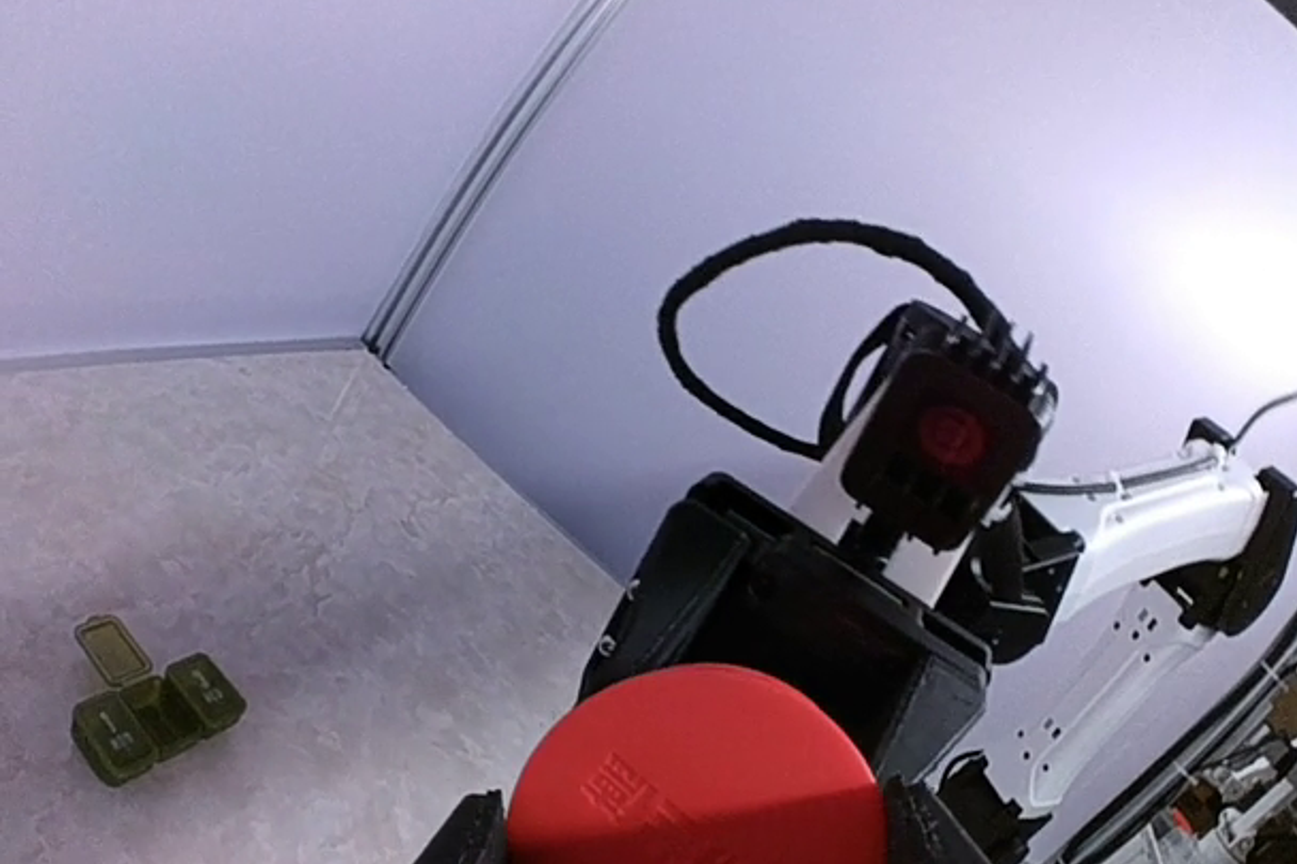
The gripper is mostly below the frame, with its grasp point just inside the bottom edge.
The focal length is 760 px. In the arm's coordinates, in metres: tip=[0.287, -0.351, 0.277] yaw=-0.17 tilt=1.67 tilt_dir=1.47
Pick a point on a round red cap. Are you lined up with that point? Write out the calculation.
Round red cap: pixel (698, 818)
Spot straight below the gripper: (694, 828)
Error right in the picture: about -0.006 m
Error up in the picture: about -0.009 m
Picture right, in the arm's axes = (cos(yaw), sin(yaw)) = (cos(-0.17), sin(-0.17)) = (0.986, -0.169)
Picture up, in the arm's axes = (-sin(yaw), cos(yaw)) = (0.169, 0.986)
Move = error right * picture right + error up * picture up = -0.006 * (0.986, -0.169) + (-0.009) * (0.169, 0.986) = (-0.007, -0.008) m
Goal = tip + move = (0.287, -0.351) + (-0.007, -0.008) = (0.280, -0.359) m
Distance to move = sqrt((-0.007)^2 + (-0.008)^2) = 0.011 m
Lined up (within 0.02 m)? 0.011 < 0.02, so yes
